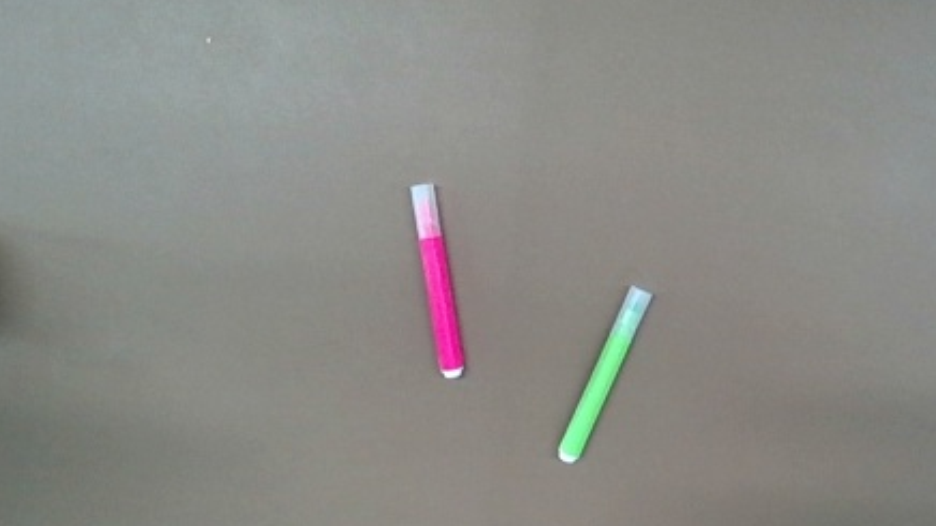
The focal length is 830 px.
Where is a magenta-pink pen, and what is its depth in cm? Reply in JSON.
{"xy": [426, 196], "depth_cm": 55.7}
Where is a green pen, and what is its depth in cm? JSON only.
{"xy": [636, 303], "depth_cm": 56.8}
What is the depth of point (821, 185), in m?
0.554
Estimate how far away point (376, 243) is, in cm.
57.1
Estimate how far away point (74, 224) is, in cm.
57.4
